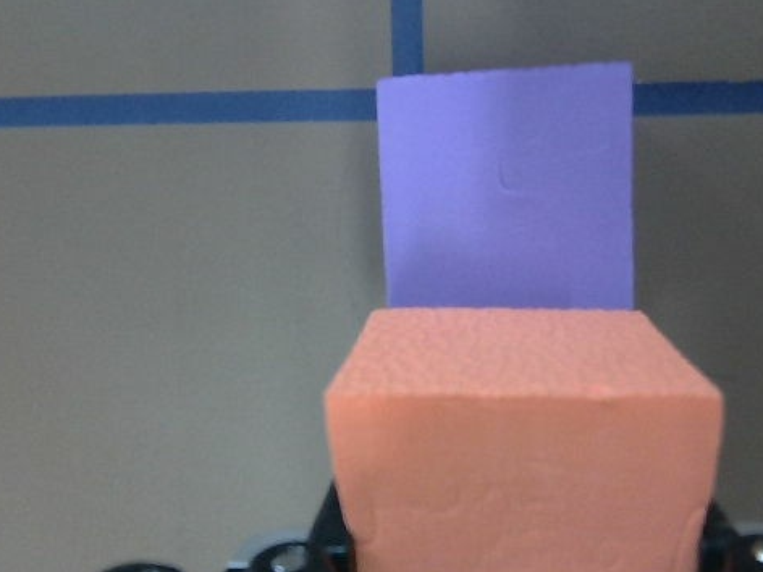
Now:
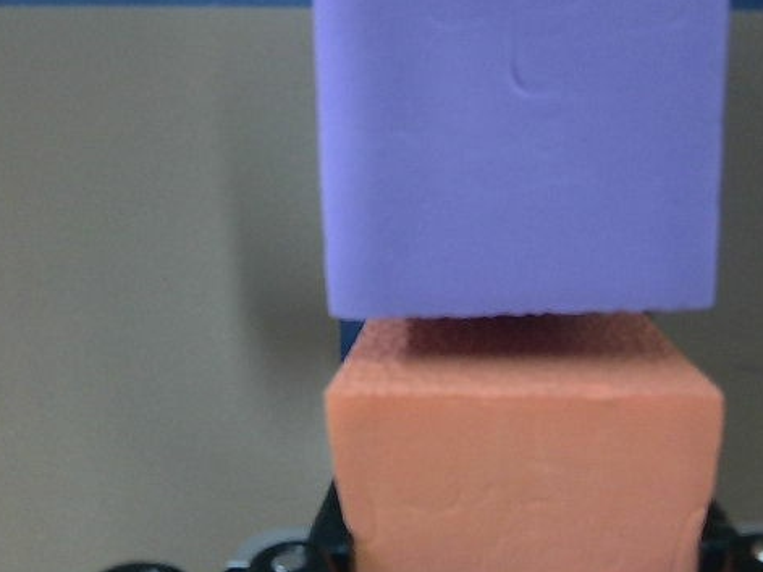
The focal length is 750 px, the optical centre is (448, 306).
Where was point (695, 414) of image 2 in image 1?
moved
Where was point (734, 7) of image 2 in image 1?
[674, 114]
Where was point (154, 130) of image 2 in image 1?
[267, 211]
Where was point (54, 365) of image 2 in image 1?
[197, 378]
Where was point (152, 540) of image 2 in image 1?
[265, 505]
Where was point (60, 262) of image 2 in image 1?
[202, 305]
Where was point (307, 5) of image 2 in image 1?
[373, 123]
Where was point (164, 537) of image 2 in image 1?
[273, 502]
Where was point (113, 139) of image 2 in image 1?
[240, 219]
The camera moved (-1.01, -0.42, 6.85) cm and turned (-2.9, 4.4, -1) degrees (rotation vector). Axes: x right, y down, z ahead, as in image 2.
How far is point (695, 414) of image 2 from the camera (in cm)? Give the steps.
In image 1: it moved, so can't triangulate
Depth by eye ≈ 10.9 cm
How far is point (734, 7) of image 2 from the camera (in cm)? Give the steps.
In image 1: (674, 114)
Lens distortion: small
With the camera's turn undone = (674, 114) rotated by (2.9, -4.4, 1) degrees = (619, 81)
Shift in x = 619 - 734 = -115 px
Pixels from centre = 619 - 448 = 171 px
Depth = (focal length · move right - pixels from centre · move ahead) / shift = (750 · (-1.01) - 171 · 6.85) / (-115) = (-757.5 - 1171.35) / (-115) = -1928.85 / (-115) = 16.8 cm
